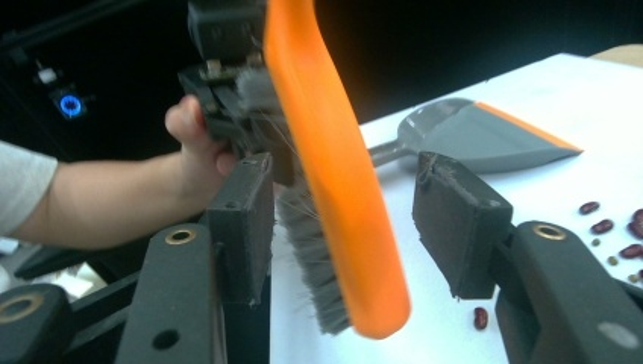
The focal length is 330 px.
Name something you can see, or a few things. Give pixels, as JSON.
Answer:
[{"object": "orange handle", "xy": [334, 173]}]

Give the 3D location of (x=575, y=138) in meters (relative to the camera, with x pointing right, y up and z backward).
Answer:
(0.265, 0.046, -0.339)

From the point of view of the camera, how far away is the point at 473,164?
33.2cm

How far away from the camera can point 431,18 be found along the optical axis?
875 mm

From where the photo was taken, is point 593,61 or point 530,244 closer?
point 530,244

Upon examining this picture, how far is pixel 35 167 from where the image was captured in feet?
1.22

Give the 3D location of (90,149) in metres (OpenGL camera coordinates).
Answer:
(-0.720, 0.105, -1.022)

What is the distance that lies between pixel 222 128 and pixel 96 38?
3.058 ft

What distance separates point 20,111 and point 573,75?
1282 millimetres

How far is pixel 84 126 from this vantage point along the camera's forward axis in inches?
38.78

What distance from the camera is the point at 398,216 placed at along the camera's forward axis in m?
0.33

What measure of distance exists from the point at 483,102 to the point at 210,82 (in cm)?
39.9

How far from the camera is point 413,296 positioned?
253mm

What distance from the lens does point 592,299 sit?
51 mm

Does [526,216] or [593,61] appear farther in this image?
[593,61]

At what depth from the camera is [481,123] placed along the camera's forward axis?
417 mm

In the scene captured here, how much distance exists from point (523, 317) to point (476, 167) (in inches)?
11.77

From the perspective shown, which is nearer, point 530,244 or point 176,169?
point 530,244
